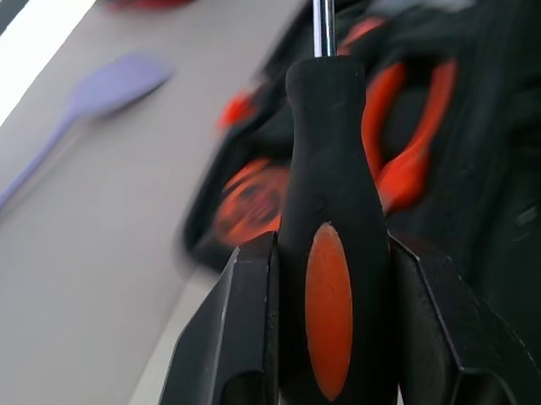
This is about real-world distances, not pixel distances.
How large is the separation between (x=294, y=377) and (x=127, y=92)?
0.388 m

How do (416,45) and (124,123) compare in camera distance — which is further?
(124,123)

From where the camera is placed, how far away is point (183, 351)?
6.2 centimetres

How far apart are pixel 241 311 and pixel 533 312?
144 mm

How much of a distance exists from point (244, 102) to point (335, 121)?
0.226 m

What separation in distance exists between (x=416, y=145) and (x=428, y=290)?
0.163 m

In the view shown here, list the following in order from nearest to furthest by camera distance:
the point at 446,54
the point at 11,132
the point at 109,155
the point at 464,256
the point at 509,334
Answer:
1. the point at 509,334
2. the point at 464,256
3. the point at 446,54
4. the point at 109,155
5. the point at 11,132

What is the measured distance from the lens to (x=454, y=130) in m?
0.211

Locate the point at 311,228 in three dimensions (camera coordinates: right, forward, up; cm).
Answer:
(0.7, 7.9, -0.5)

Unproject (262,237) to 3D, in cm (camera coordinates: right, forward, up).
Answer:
(-0.2, 8.9, -0.7)

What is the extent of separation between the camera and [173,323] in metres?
0.253

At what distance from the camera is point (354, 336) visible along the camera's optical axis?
73mm

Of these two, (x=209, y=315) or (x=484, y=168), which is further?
(x=484, y=168)

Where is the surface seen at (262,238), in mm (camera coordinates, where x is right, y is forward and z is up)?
(-2, 88, -7)

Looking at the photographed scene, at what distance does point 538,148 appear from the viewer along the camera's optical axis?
0.191 m

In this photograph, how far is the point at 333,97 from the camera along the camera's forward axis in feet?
0.290

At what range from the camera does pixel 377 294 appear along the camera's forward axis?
0.075 metres

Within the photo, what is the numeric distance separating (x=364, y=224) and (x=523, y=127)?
0.160 m

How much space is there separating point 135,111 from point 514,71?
1.009 ft

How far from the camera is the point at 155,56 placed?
1.445ft

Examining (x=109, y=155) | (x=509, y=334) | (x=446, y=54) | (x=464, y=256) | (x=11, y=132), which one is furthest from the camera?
(x=11, y=132)

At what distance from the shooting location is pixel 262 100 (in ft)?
0.929
